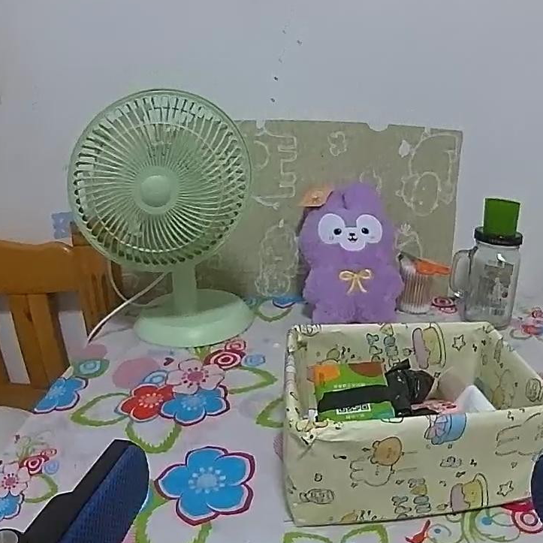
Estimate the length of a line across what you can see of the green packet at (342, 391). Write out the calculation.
Real span ≈ 5.4 cm
Endpoints: (314, 393), (388, 388)
Apparent span = √((388 - 314)² + (393 - 388)²) = 74 px
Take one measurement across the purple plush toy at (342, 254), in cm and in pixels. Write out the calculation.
Real span ≈ 13.0 cm
Endpoints: (305, 258), (394, 250)
Apparent span = √((394 - 305)² + (258 - 250)²) = 89 px
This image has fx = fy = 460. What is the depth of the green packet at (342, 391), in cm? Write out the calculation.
Depth = focal length × real span / apparent span = 460 × 5.4 / 74 = 33.6 cm
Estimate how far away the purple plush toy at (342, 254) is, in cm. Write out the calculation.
Depth = focal length × real span / apparent span = 460 × 13.0 / 89 = 67.2 cm
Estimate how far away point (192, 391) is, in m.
0.491
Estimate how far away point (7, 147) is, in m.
0.617
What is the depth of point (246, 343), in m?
0.608
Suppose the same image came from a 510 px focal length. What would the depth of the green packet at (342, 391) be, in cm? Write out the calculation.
Depth = focal length × real span / apparent span = 510 × 5.4 / 74 = 37.2 cm
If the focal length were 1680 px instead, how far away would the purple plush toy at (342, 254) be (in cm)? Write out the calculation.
Depth = focal length × real span / apparent span = 1680 × 13.0 / 89 = 245.4 cm
